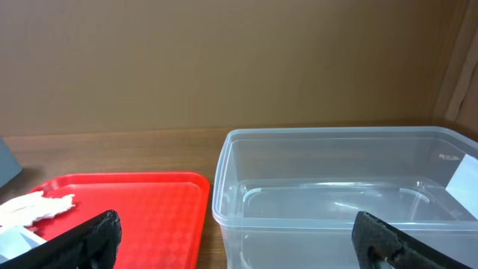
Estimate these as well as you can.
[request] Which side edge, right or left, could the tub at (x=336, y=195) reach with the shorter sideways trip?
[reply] right
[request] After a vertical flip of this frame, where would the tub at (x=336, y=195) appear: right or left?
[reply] right
